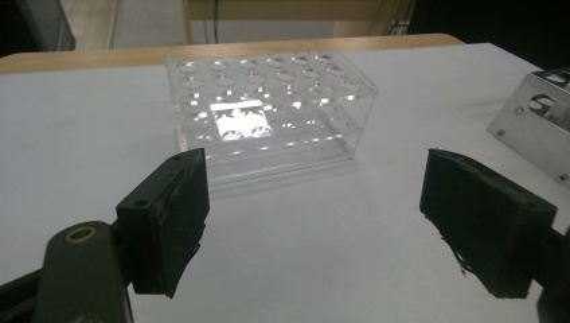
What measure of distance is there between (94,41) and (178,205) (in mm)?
2291

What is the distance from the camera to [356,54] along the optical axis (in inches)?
17.95

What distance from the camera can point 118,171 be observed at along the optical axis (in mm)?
235

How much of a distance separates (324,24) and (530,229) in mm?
2771

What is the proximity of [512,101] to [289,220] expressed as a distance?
0.913 ft

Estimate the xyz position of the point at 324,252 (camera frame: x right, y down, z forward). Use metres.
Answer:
(0.028, 0.063, 0.204)

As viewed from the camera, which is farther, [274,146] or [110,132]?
[110,132]

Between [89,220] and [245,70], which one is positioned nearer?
[89,220]

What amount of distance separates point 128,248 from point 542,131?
374 millimetres

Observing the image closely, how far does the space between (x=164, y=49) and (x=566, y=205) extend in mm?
521

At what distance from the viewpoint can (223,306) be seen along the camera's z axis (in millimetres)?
170

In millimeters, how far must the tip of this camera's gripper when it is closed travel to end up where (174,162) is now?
50

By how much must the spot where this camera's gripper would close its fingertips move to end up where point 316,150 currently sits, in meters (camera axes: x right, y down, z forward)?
(0.018, -0.012, 0.147)

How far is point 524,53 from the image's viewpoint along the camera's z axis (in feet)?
3.209

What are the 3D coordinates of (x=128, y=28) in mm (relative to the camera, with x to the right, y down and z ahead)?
(-1113, -943, 2061)

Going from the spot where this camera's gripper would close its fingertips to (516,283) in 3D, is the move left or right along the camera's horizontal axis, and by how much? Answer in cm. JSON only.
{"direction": "right", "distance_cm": 4.5}

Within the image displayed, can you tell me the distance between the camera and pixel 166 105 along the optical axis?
30.7 cm

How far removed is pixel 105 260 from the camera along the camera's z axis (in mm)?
54

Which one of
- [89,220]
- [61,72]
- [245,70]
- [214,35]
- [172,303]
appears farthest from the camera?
[214,35]

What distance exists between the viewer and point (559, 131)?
0.917ft

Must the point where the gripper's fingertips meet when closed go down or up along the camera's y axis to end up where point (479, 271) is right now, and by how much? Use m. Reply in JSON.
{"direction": "down", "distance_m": 0.026}

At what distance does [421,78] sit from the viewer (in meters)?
0.422

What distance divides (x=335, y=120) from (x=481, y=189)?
169 millimetres

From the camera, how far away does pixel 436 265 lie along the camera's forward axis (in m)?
0.206

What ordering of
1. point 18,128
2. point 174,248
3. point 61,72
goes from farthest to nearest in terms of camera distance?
point 61,72 → point 18,128 → point 174,248

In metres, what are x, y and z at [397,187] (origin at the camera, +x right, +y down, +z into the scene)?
(0.099, 0.023, 0.258)

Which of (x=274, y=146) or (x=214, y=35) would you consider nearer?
(x=274, y=146)
